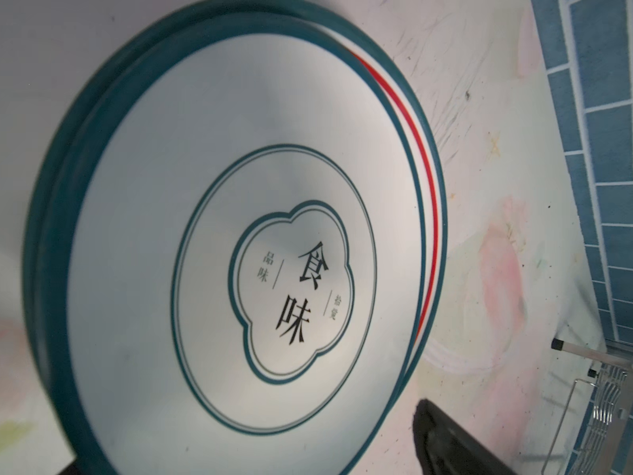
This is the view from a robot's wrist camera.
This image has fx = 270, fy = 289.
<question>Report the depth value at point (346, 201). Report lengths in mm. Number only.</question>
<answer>150</answer>
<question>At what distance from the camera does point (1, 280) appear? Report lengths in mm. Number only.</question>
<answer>75</answer>
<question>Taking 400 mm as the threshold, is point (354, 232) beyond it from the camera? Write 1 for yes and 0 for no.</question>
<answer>0</answer>
